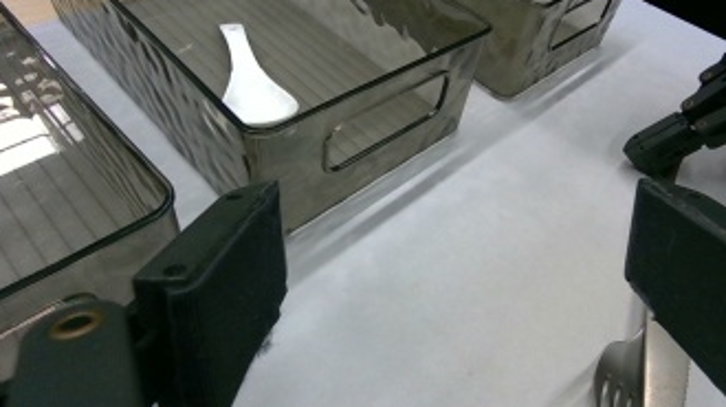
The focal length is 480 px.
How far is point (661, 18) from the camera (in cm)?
49.0
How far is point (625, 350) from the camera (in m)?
0.224
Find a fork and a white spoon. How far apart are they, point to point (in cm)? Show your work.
Fork: pixel (619, 368), depth ≈ 21.7 cm
White spoon: pixel (262, 104), depth ≈ 27.9 cm
Offset in the image plane ≈ 22.4 cm
Depth offset = 27.9 − 21.7 = 6.2 cm
Total distance = √(offset in the image plane² + depth offset²) = √(22.4² + 6.2²) = 23.2 cm
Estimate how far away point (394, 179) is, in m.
0.277
